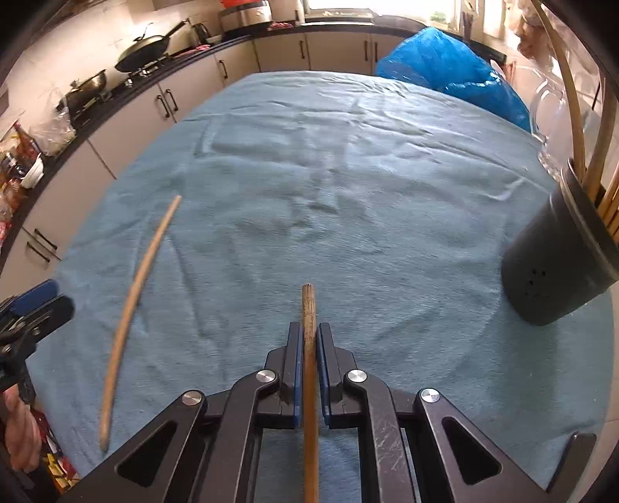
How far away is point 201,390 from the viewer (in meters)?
0.122

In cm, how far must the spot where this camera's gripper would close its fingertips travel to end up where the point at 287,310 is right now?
2.1

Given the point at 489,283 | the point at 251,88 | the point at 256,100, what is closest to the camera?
the point at 489,283

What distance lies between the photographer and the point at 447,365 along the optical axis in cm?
11.5

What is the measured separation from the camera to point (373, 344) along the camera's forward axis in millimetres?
127

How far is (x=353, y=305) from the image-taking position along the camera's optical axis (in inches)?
5.51

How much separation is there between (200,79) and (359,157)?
3.852 feet

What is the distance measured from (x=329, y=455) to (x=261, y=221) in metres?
0.165

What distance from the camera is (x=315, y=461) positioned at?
0.089 meters

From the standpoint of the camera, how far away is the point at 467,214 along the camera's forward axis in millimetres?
162

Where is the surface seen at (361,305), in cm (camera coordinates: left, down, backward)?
(-3.4, 2.3, -13.9)

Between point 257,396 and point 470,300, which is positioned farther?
point 470,300

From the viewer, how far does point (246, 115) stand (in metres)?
0.277

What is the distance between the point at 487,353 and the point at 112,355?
0.270 m

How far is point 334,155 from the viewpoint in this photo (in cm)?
20.8

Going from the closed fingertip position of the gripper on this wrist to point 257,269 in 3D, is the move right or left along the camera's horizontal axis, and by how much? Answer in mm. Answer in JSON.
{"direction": "left", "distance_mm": 34}

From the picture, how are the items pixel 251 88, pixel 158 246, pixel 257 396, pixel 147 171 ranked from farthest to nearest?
1. pixel 251 88
2. pixel 147 171
3. pixel 158 246
4. pixel 257 396

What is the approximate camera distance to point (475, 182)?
0.179m

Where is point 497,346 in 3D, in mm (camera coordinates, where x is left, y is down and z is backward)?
(-128, 52, -113)

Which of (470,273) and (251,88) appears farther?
(251,88)

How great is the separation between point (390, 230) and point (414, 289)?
47 mm

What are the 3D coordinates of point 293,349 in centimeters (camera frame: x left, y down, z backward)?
(0.4, 3.3, -9.1)

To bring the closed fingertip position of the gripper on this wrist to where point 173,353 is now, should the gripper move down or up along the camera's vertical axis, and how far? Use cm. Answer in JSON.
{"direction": "down", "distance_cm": 2.1}

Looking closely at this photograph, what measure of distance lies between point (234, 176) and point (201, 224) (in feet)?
0.196

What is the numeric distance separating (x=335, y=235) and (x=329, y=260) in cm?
2.0

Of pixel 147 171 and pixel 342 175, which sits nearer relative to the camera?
pixel 342 175

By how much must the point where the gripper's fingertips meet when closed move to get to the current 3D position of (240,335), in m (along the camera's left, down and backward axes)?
(0.040, 0.005, -0.009)
